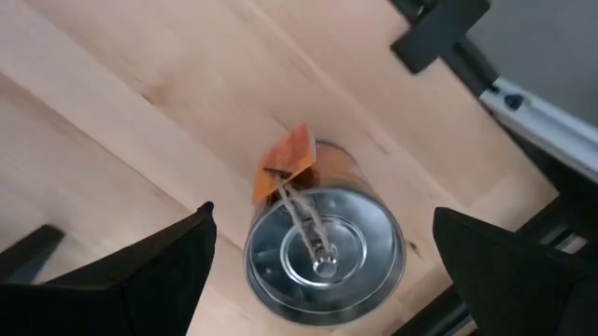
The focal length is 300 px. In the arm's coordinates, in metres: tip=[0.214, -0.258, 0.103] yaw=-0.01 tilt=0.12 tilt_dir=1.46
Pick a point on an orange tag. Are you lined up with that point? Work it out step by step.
Orange tag: at (284, 163)
Going straight down, the gripper lands at: (324, 203)
Gap right in the picture ≈ -0.018 m
Gap up in the picture ≈ 0.014 m
Picture right, in the arm's axes = (cos(yaw), sin(yaw)) = (cos(-0.01), sin(-0.01)) = (1.000, -0.010)
Picture up, in the arm's axes = (-sin(yaw), cos(yaw)) = (0.010, 1.000)
Move = gap right * picture right + gap up * picture up = -0.018 * (1.000, -0.010) + 0.014 * (0.010, 1.000) = (-0.018, 0.014) m
Goal = tip + move = (0.214, -0.258) + (-0.018, 0.014) = (0.196, -0.244) m
Length of the move = sqrt((-0.018)^2 + 0.014^2) = 0.023 m
Lined up (within 0.02 m)? 0.023 >= 0.02, so no
